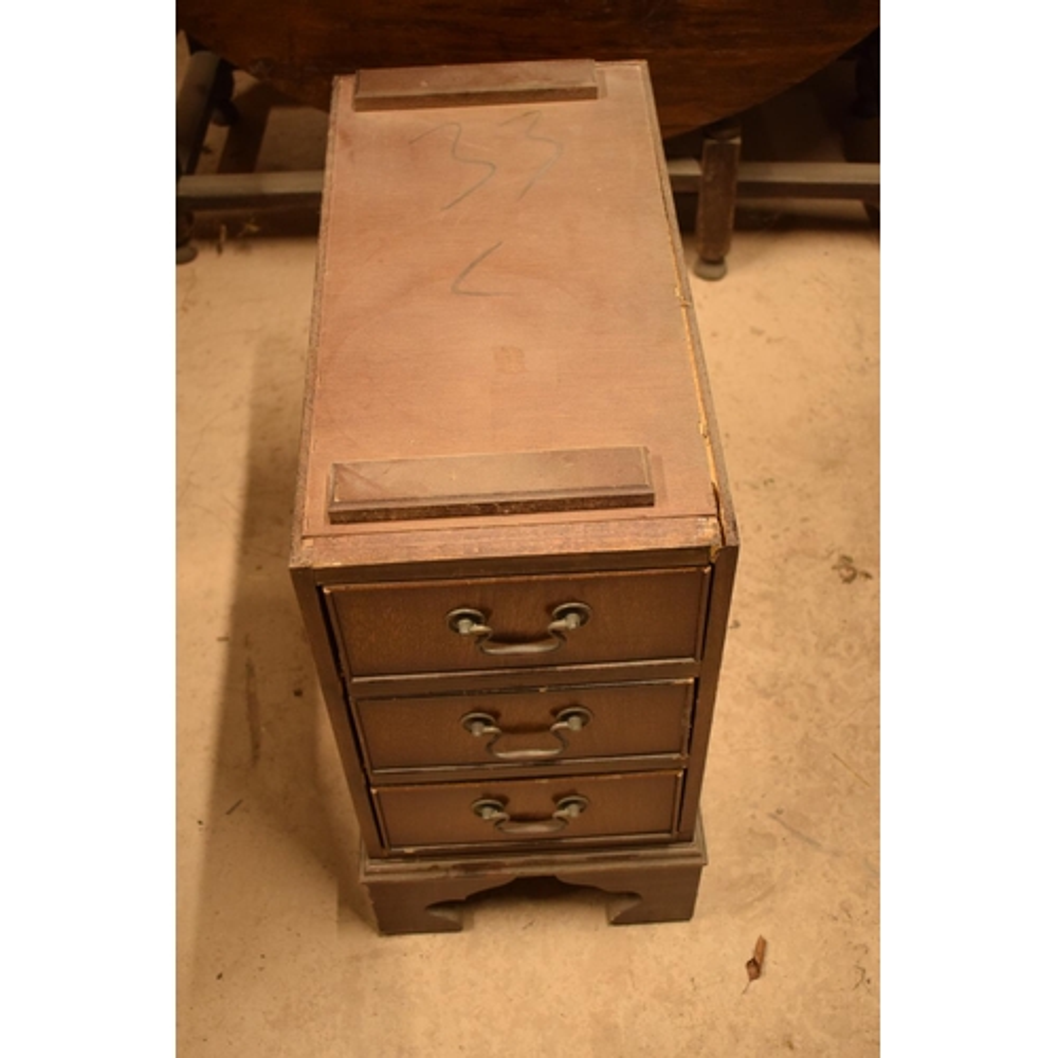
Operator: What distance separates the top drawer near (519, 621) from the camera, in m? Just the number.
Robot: 1.40
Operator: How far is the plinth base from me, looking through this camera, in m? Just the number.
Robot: 1.66
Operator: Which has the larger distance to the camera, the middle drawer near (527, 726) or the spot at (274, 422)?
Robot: spot at (274, 422)
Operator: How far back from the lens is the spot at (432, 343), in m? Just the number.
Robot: 1.49
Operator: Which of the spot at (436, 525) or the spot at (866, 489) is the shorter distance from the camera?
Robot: spot at (436, 525)
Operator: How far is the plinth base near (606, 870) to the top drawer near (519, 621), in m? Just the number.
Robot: 0.37
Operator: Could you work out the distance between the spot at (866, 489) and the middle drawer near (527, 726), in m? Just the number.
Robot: 0.77
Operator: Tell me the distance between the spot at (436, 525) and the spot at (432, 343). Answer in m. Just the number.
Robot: 0.21
